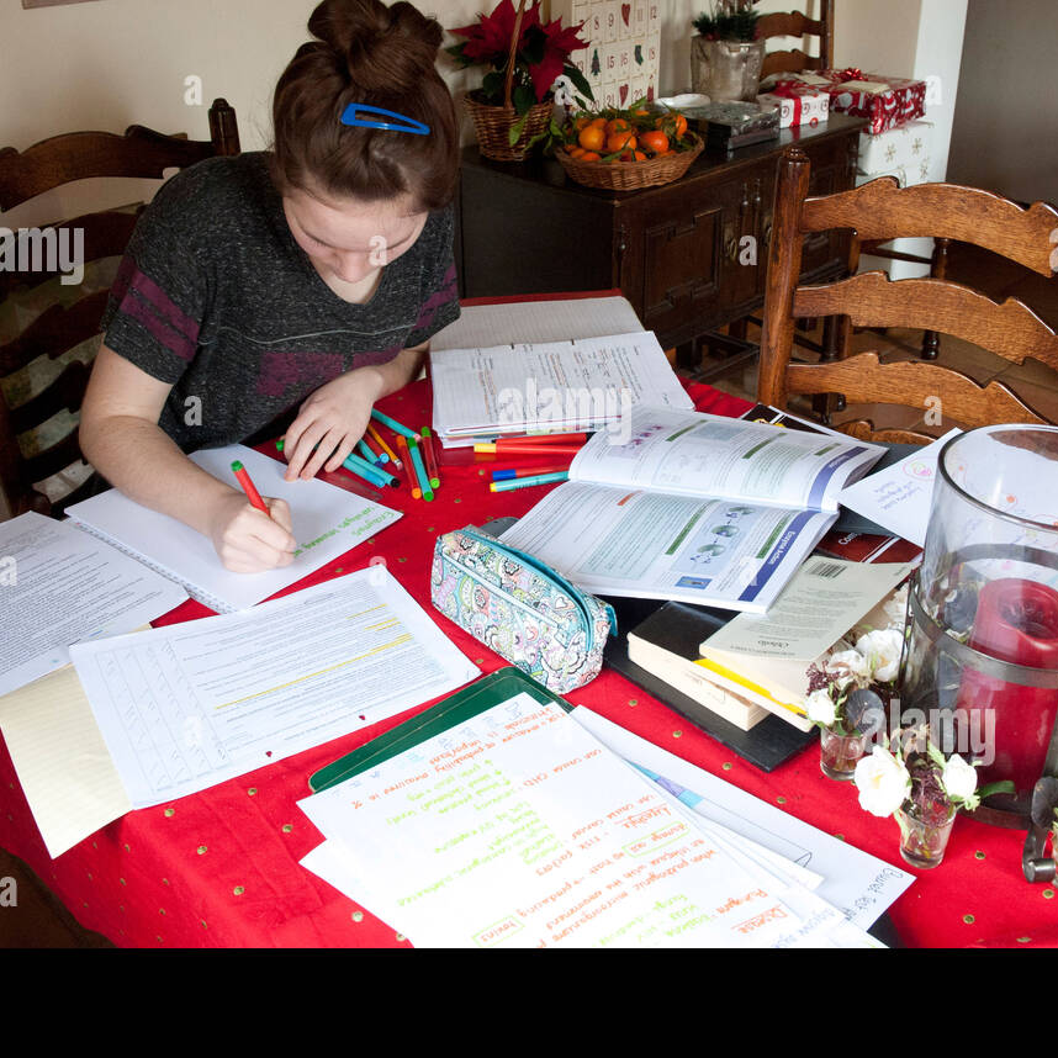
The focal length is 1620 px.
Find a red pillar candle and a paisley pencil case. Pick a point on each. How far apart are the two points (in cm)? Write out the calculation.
Red pillar candle: at (1006, 704), depth ≈ 121.3 cm
Paisley pencil case: at (520, 608), depth ≈ 138.4 cm
Offset in the image plane ≈ 37.4 cm
Depth offset = 138.4 - 121.3 = 17.1 cm
Straight-line distance = √(offset in the image plane² + depth offset²) = √(37.4² + 17.1²) = 41.1 cm
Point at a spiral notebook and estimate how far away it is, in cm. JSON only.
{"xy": [197, 555], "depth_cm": 155.5}
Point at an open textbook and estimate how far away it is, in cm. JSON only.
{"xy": [693, 508], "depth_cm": 158.3}
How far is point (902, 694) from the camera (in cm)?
128.8
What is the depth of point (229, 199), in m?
1.82
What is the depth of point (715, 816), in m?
1.26
